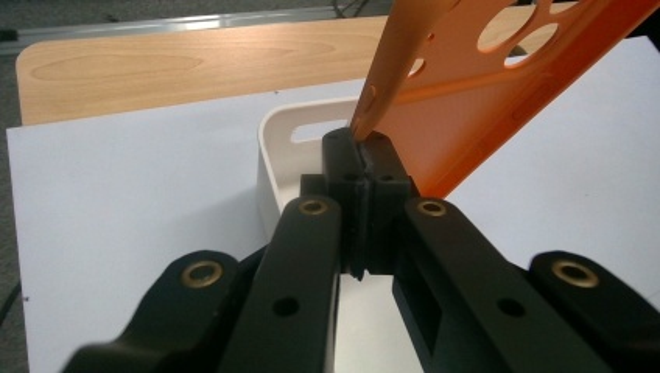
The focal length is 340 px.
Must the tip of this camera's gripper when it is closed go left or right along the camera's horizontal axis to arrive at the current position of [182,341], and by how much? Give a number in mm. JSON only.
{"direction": "left", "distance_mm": 26}

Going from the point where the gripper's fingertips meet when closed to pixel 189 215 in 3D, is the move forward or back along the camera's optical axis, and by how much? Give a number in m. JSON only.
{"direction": "forward", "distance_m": 0.142}

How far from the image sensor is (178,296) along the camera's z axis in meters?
0.057

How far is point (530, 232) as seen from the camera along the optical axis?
326mm

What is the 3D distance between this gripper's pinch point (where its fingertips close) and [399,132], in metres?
0.041

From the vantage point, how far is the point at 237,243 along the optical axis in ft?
0.823

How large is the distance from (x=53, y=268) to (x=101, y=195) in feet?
0.178

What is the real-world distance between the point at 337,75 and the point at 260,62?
3.20 inches

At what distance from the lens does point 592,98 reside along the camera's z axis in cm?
43.3

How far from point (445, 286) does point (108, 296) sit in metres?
0.232

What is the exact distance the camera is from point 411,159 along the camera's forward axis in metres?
0.165

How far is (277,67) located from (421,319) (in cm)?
32.2

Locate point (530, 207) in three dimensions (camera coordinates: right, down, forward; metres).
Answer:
(0.201, 0.021, 0.337)

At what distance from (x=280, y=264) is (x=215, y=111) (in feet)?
0.833

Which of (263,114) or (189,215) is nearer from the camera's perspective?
(189,215)

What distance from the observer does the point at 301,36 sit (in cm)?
37.1

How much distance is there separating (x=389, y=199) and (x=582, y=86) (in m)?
0.489

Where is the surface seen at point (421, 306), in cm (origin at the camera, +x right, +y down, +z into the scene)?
(2.1, 2.7, 7.7)

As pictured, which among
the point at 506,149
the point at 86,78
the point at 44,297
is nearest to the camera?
the point at 44,297

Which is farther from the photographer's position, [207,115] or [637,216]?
[637,216]

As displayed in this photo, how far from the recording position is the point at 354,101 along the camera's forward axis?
21.4 centimetres

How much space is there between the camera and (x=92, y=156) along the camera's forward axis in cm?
24.7

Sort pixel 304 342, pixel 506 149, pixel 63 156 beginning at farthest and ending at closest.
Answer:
1. pixel 506 149
2. pixel 63 156
3. pixel 304 342

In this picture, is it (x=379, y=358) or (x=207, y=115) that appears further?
(x=207, y=115)

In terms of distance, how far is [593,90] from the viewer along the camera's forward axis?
439mm

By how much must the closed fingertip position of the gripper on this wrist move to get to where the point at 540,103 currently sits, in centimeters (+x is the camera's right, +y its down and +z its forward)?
(9.2, -3.4, 4.7)

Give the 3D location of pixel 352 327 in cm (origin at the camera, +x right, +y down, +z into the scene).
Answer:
(1.6, 10.3, 24.8)
